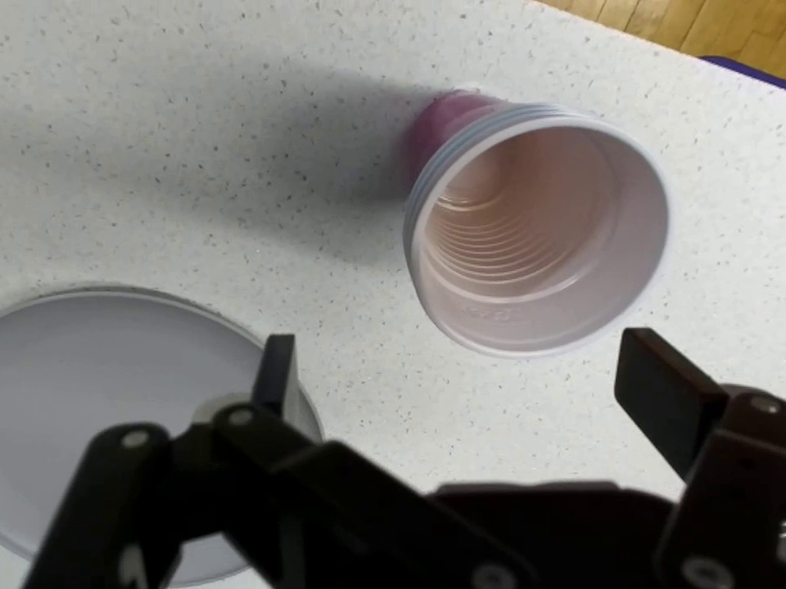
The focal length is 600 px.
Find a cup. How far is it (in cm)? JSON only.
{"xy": [538, 230], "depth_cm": 27.8}
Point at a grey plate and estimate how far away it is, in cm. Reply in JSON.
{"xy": [97, 358], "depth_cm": 38.6}
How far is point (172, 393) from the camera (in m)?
0.399
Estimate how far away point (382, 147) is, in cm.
32.9
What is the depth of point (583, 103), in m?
0.320
